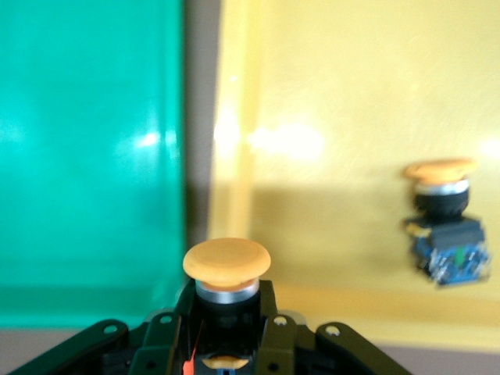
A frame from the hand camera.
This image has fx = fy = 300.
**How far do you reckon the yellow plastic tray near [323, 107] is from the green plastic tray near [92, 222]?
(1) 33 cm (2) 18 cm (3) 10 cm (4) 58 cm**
(2) 18 cm

